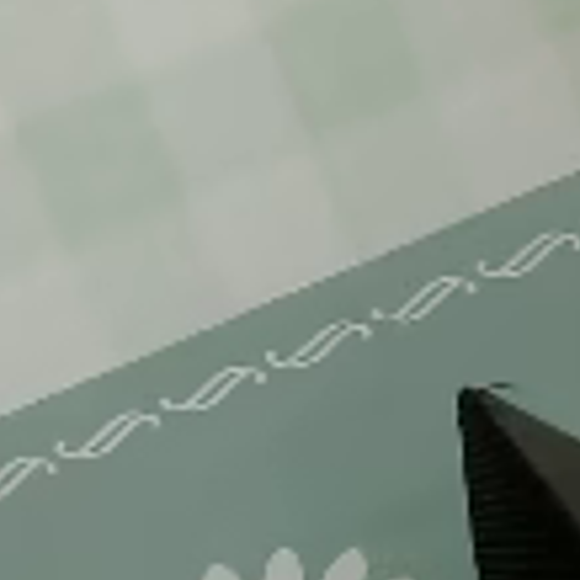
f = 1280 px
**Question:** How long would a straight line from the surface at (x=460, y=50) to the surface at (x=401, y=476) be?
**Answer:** 5.3 in

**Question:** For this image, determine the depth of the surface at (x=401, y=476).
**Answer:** 16.0 in

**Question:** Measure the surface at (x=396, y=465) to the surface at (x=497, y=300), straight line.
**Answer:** 2.4 in

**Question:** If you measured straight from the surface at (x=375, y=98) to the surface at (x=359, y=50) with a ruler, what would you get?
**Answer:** 0.6 in

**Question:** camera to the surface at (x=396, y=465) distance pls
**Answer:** 16.0 in

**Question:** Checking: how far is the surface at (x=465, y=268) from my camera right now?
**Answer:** 15.6 in

